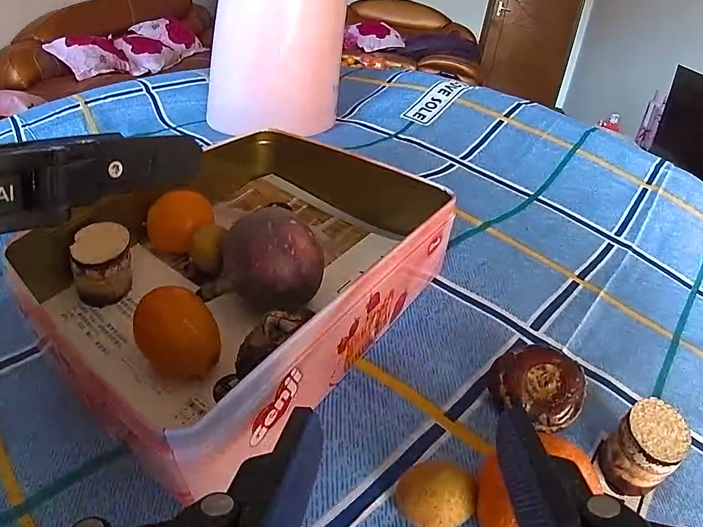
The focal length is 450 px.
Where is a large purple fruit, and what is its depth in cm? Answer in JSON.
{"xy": [272, 257], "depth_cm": 18.1}
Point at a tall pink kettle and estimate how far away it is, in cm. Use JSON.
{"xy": [279, 25], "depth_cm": 32.9}
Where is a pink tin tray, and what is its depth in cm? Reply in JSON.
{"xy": [342, 363], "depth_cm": 18.2}
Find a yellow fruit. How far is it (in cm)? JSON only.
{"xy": [436, 494], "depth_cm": 13.4}
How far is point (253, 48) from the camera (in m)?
0.339
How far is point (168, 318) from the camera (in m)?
0.154
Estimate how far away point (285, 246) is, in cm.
18.3
